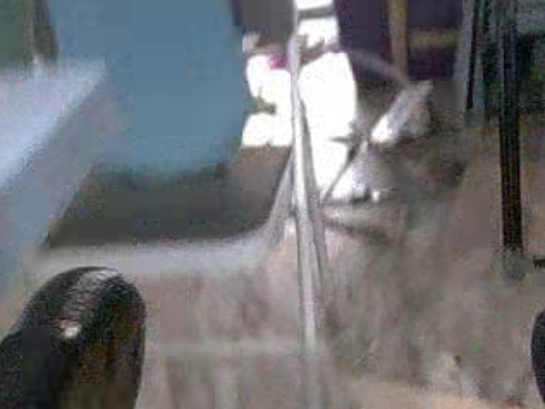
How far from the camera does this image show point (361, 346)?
1.260 m

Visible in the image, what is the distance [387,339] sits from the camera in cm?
126.9

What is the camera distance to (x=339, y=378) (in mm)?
1195

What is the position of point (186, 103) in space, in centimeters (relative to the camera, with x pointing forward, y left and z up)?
(99.2, 11.7, 13.6)

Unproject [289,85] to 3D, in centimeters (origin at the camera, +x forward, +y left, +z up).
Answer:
(102.9, -2.6, 16.9)

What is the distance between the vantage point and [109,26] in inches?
39.00

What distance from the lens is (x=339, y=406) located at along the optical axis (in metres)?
1.136

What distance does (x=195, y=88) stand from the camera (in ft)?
3.235

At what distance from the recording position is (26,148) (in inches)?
14.83

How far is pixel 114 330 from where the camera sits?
0.285 ft

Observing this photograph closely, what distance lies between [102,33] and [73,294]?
3.156 feet

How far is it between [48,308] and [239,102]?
0.939 metres

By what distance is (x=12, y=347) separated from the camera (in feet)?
0.241

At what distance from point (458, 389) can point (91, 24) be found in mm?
791

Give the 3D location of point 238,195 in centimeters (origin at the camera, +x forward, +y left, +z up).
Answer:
(96.1, 4.6, 1.1)
